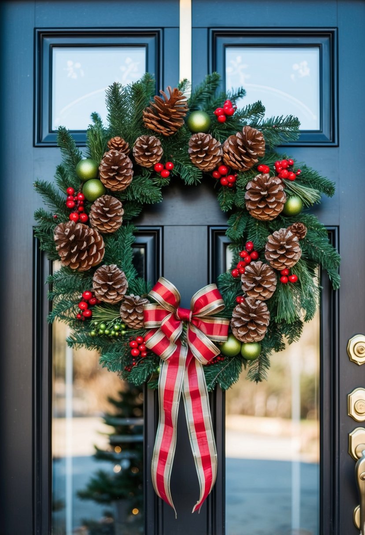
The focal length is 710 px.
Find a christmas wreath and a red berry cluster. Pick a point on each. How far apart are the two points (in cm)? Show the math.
Christmas wreath: at (250, 230), depth ≈ 145.0 cm
Red berry cluster: at (136, 351), depth ≈ 142.2 cm
Gap in the image plane ≈ 33.3 cm
Depth gap = 145.0 - 142.2 = 2.8 cm
Straight-line distance = sqrt(gap in the image plane^2 + depth gap^2) = sqrt(33.3^2 + 2.8^2) = 33.4 cm
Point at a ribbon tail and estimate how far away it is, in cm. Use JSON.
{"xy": [167, 423], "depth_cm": 141.8}
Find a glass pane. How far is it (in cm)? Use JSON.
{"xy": [278, 80], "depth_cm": 157.0}
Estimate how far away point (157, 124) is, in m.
1.414
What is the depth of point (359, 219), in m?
1.540
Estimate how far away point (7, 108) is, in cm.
154.8
